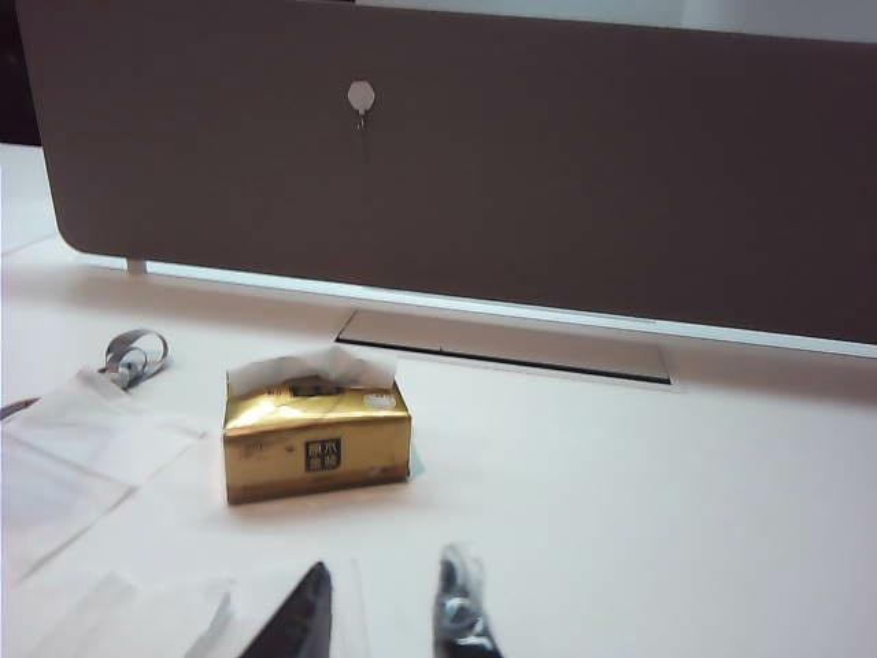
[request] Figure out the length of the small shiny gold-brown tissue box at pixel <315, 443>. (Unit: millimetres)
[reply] about 132mm
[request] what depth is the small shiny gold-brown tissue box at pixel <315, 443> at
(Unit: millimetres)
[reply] about 450mm
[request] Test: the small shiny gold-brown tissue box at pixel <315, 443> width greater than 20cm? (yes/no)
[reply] no
